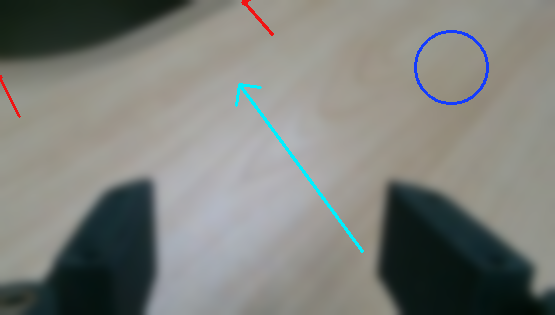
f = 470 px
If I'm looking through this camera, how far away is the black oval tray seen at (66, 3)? roughly 0.181 meters
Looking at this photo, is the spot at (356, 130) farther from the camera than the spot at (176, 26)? no
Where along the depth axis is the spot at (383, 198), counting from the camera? roughly 0.167 meters
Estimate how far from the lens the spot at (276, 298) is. roughly 0.134 meters
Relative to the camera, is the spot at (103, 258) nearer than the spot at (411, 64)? yes
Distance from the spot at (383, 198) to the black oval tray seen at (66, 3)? roughly 0.141 meters
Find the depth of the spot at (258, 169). roughly 0.167 meters
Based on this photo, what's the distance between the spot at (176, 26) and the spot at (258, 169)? roughly 0.093 meters
